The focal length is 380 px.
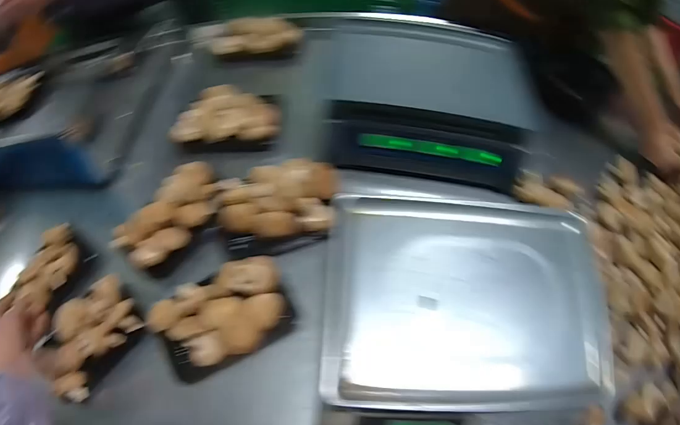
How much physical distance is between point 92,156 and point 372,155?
0.54 m

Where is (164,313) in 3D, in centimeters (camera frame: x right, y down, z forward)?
(-23.1, 13.1, 45.3)

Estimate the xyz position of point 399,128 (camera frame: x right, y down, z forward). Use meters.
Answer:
(0.091, -0.125, 0.559)

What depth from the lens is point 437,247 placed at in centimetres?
43.4

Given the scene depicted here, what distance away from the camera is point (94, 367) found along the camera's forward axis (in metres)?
0.44

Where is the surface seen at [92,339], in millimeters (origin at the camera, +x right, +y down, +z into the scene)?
(-352, 175, 441)

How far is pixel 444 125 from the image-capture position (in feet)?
1.85

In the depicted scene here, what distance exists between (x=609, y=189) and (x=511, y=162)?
0.805 ft

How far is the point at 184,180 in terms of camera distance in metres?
0.56

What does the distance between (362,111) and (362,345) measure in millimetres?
341

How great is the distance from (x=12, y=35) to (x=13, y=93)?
11.33 inches

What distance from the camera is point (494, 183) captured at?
1.884 feet

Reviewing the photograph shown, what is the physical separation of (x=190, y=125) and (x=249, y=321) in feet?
1.24

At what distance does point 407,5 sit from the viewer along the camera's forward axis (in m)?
1.87

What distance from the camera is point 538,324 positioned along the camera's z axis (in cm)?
37.6

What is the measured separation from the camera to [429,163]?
57.7 cm

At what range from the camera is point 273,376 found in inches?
17.78
